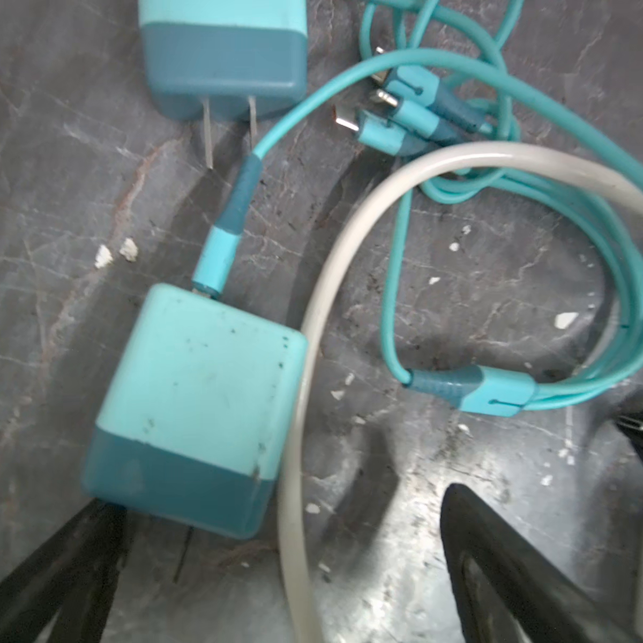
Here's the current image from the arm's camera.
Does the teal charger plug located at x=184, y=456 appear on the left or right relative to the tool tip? left
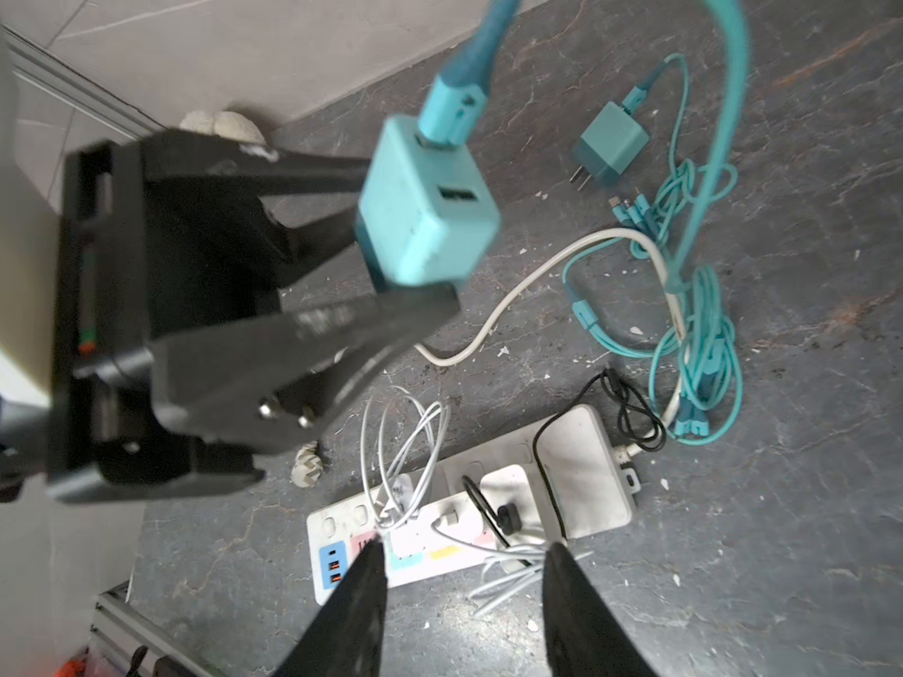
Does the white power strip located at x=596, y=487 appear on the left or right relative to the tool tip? right
